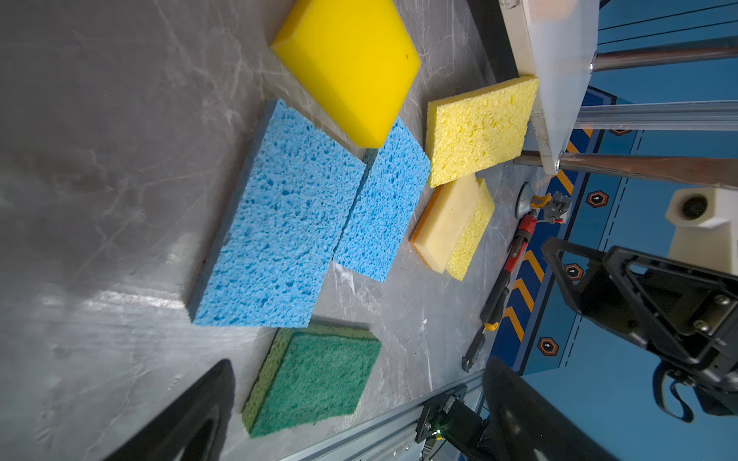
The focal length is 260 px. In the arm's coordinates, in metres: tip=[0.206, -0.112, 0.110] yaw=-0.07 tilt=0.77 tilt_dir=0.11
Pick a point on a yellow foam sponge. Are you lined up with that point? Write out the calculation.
Yellow foam sponge: pixel (477, 122)
Where the gripper would land if lowered vertically: (256, 282)
Gap right in the image ≈ 0.216 m
Gap up in the image ≈ 0.085 m
Image right, in the arm's axes = (cos(yaw), sin(yaw)) = (cos(-0.07), sin(-0.07)) = (0.998, -0.070)
Image up, in the arm's axes = (-sin(yaw), cos(yaw)) = (0.070, 0.998)
Move = gap right × image right + gap up × image up = 0.216 × (0.998, -0.070) + 0.085 × (0.070, 0.998) = (0.222, 0.070) m
Target = tip + move = (0.206, -0.112) + (0.222, 0.070) = (0.428, -0.042) m
Length of the move = √(0.222² + 0.070²) = 0.233 m
Lined up (within 0.02 m)? 0.233 ≥ 0.02, so no
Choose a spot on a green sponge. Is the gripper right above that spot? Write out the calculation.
Green sponge: pixel (316, 368)
Where the gripper would land if lowered vertically: (256, 282)
Gap right in the image ≈ 0.035 m
Gap up in the image ≈ -0.085 m
Image right, in the arm's axes = (cos(yaw), sin(yaw)) = (cos(-0.07), sin(-0.07)) = (0.998, -0.070)
Image up, in the arm's axes = (-sin(yaw), cos(yaw)) = (0.070, 0.998)
Move = gap right × image right + gap up × image up = 0.035 × (0.998, -0.070) + (-0.085) × (0.070, 0.998) = (0.029, -0.087) m
Target = tip + move = (0.206, -0.112) + (0.029, -0.087) = (0.235, -0.199) m
Length of the move = √(0.029² + (-0.087)²) = 0.092 m
Lined up (within 0.02 m)? 0.092 ≥ 0.02, so no
